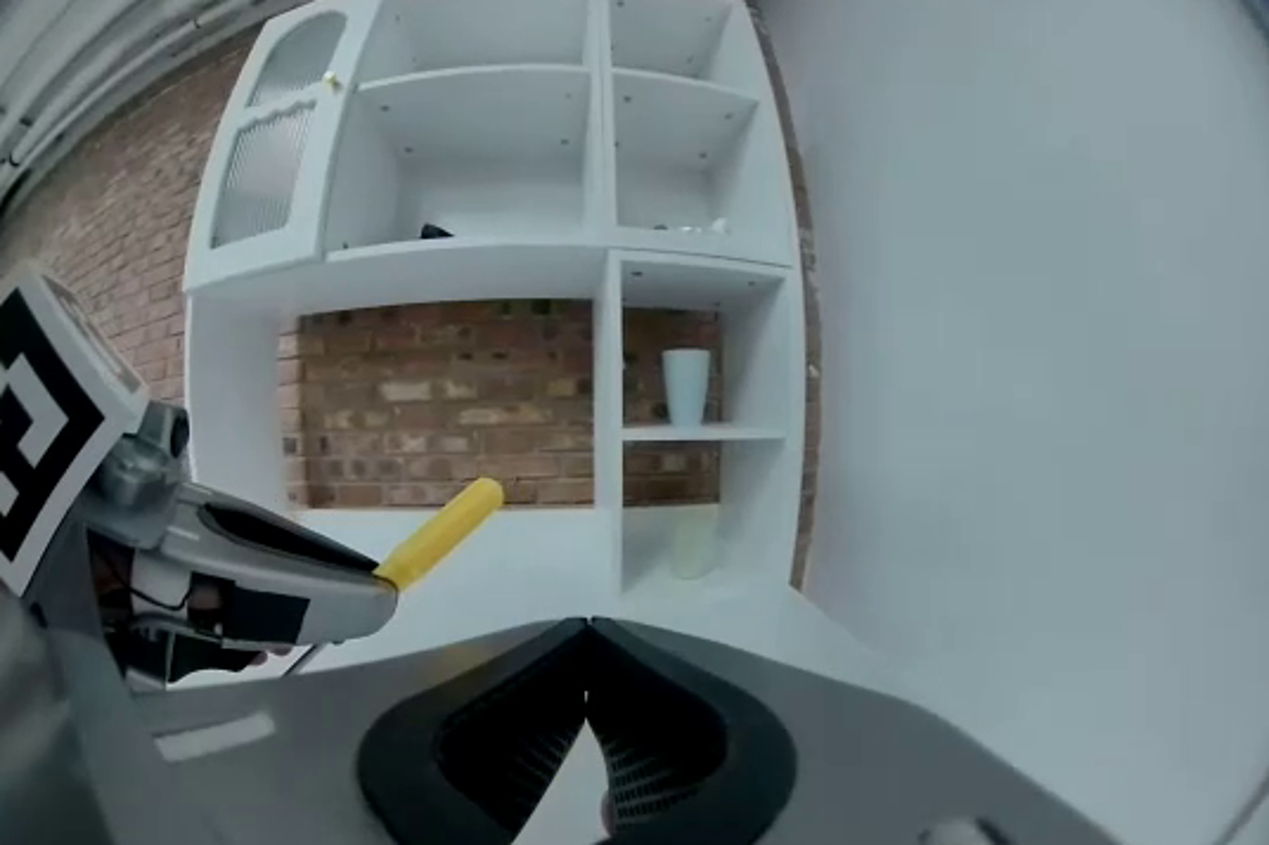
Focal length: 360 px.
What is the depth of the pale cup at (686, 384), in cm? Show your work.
Real span ≈ 12.4 cm
Edge pixels: (686, 349), (686, 427)
Apparent span = 427 − 349 = 78 px
Depth = focal length × real span / apparent span = 360 × 12.4 / 78 = 57.2 cm
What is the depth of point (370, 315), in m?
0.691
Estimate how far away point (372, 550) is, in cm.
68.1
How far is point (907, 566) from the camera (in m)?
0.563
